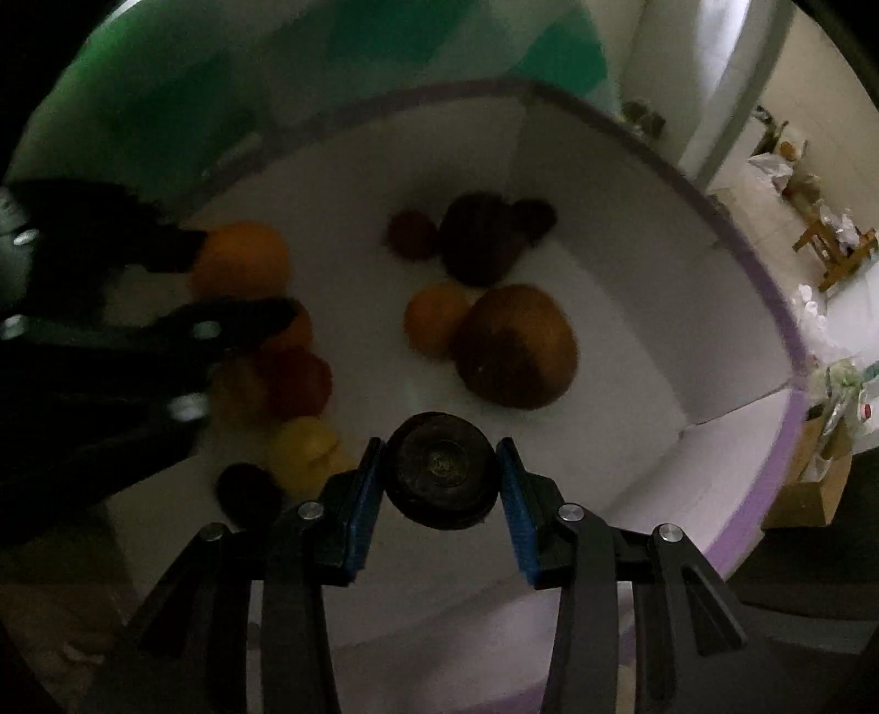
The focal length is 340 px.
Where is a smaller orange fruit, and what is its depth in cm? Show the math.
Location: (437, 318)
Edge pixels: (416, 352), (454, 282)
Span in pixels = √((454 − 416)² + (352 − 282)²) = 80 px
Physical span ≈ 5.0 cm
Distance from the camera = focal length × physical span ÷ span in pixels = 340 × 5.0 ÷ 80 = 21.2 cm
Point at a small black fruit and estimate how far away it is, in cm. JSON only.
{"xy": [248, 492], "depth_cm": 16.0}
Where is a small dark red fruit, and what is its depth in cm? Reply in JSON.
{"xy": [412, 233], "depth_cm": 22.7}
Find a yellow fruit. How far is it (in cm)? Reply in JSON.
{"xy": [305, 453], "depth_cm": 16.3}
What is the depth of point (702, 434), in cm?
18.4
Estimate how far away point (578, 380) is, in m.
0.212
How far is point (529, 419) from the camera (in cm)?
20.2
